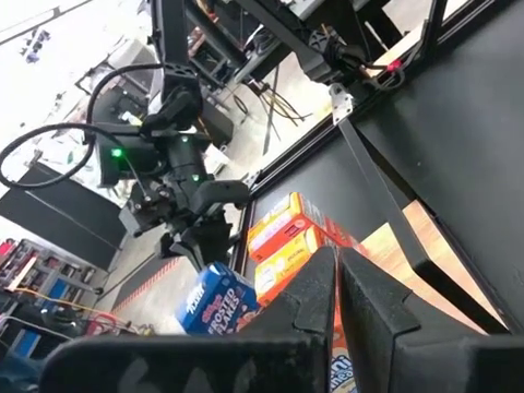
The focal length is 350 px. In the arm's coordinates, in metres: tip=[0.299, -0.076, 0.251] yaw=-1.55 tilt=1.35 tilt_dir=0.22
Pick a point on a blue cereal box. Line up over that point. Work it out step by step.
Blue cereal box: at (218, 307)
Where the gripper would land: below the picture
Gap right in the picture ≈ -0.176 m
Gap up in the picture ≈ 0.110 m
Picture right, in the arm's axes = (cos(yaw), sin(yaw)) = (cos(-1.55), sin(-1.55)) = (0.021, -1.000)
Picture up, in the arm's axes = (-sin(yaw), cos(yaw)) = (1.000, 0.021)
Move = gap right · picture right + gap up · picture up = -0.176 · (0.021, -1.000) + 0.110 · (1.000, 0.021) = (0.106, 0.178) m
Target = tip + move = (0.299, -0.076) + (0.106, 0.178) = (0.405, 0.102) m
Length of the move = √(0.106² + 0.178²) = 0.207 m
Lined up before the move (within 0.02 m)? 0.207 ≥ 0.02, so no
